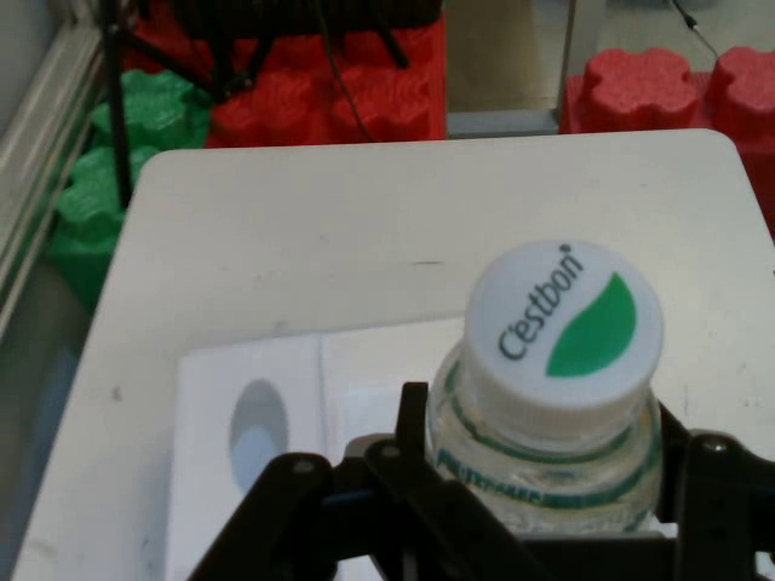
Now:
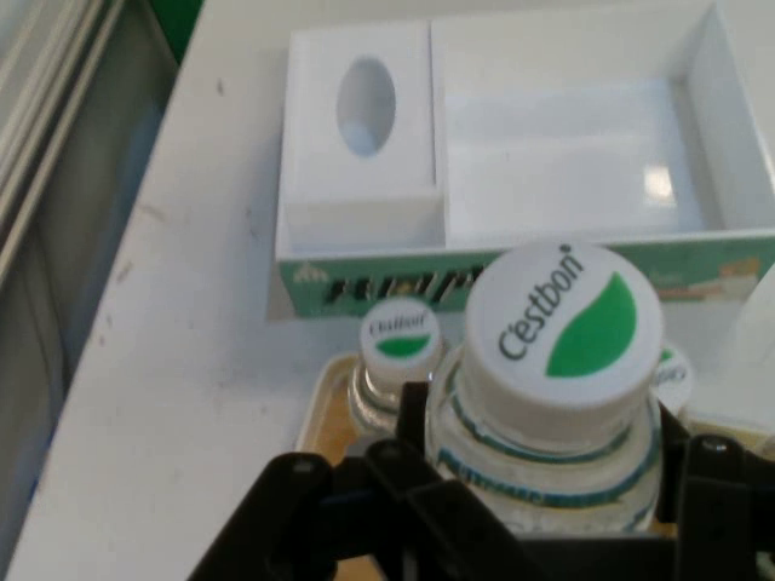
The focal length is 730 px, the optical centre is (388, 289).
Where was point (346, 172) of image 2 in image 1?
hidden
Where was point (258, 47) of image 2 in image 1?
[157, 348]
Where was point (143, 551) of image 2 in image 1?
out of view
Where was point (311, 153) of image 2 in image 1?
[200, 506]
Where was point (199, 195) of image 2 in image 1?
[89, 529]
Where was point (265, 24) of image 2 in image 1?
[165, 321]
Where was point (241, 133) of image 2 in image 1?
[137, 449]
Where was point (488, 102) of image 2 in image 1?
[389, 398]
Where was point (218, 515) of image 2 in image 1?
out of view
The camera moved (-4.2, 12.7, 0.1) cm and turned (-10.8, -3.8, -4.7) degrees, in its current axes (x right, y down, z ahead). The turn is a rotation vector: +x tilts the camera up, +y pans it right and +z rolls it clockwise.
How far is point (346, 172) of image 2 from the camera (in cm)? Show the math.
In image 1: hidden, so can't triangulate
Depth ≈ 46.8 cm
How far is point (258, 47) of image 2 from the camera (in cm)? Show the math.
In image 1: (157, 348)
Lens distortion: small
With the camera's turn undone = (157, 348) rotated by (10.8, 3.8, 4.7) degrees = (210, 193)
Shift in y = 193 - 47 = 146 px
Pixels from centre = 193 - 289 = -96 px
Depth = (focal length × move down - pixels from centre × move ahead) / shift = (730 × 12.7 - (-96) × 0.1) / 146 = (9271 - (-9.6)) / 146 = 9280.6 / 146 = 63.6 cm
